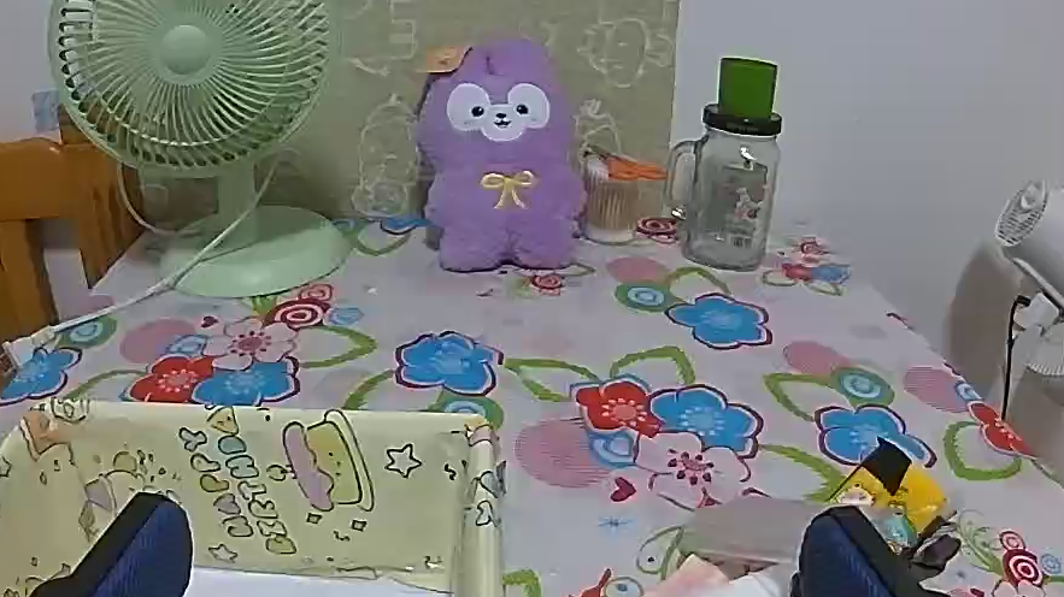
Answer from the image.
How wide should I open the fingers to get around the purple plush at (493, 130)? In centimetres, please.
12.9 centimetres.
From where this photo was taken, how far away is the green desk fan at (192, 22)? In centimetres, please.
45.4 centimetres.
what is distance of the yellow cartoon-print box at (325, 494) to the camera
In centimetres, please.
28.9 centimetres.
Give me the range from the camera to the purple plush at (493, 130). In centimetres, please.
63.2 centimetres.
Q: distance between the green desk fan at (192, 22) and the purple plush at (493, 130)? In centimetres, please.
27.6 centimetres.
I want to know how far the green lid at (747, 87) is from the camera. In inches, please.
23.6 inches.
